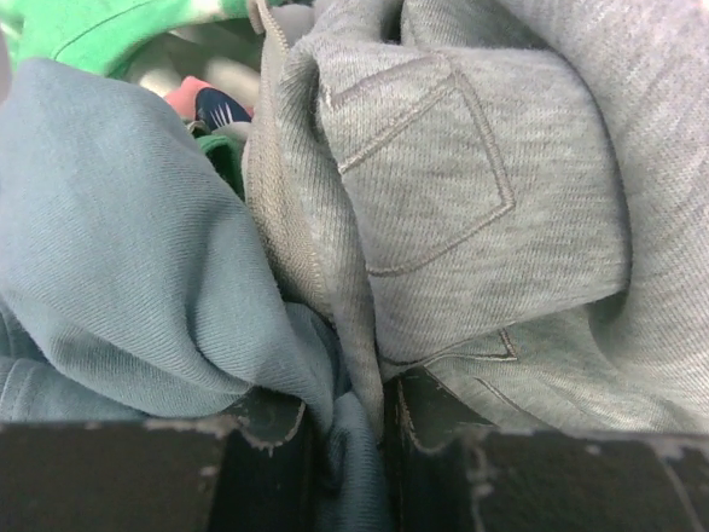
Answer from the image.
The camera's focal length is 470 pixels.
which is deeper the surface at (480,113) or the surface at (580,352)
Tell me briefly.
The surface at (580,352) is farther.
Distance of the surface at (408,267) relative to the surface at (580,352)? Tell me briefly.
About 6.0 cm.
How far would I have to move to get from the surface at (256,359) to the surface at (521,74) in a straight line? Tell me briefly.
Roughly 7.4 cm.
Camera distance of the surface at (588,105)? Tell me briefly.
Its depth is about 9.2 cm.
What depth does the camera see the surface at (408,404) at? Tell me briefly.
It's roughly 8.5 cm from the lens.
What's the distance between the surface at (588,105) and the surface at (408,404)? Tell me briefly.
roughly 6.7 cm
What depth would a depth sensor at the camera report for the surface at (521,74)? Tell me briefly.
Looks like 9.1 cm.
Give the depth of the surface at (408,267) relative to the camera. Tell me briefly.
Maybe 9.5 cm.
